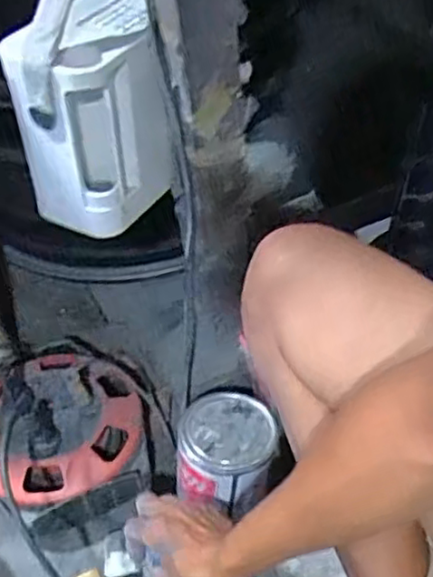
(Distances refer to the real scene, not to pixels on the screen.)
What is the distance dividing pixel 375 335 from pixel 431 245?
30.2 centimetres

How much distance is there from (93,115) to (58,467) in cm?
36.1

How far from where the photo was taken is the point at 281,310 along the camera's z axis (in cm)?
50.2

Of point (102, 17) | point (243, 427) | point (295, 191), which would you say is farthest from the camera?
point (295, 191)

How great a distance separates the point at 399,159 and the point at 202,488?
32.68 inches

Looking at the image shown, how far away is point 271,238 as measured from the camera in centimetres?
52.5

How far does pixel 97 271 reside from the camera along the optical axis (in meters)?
0.99

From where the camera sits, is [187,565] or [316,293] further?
[187,565]

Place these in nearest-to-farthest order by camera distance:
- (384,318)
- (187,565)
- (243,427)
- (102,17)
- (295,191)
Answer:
(384,318) < (187,565) < (102,17) < (243,427) < (295,191)

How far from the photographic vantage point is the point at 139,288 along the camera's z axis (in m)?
1.00

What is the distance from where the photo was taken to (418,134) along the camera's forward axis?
1253 millimetres

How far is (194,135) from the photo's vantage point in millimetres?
599

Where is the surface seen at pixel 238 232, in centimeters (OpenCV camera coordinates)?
(2.3, -5.5, 70.6)

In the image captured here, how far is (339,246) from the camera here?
0.51 metres

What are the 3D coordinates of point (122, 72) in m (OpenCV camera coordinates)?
(-0.074, -0.166, 0.559)

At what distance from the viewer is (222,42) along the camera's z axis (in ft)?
1.88

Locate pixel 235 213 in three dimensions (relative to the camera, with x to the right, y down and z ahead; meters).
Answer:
(0.019, -0.072, 0.686)

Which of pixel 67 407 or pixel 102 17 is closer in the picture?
pixel 102 17

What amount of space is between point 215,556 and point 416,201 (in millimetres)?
439

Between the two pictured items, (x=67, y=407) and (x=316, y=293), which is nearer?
(x=316, y=293)

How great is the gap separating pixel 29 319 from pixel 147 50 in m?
0.50

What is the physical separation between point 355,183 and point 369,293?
82.1cm

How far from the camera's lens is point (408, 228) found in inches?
29.57
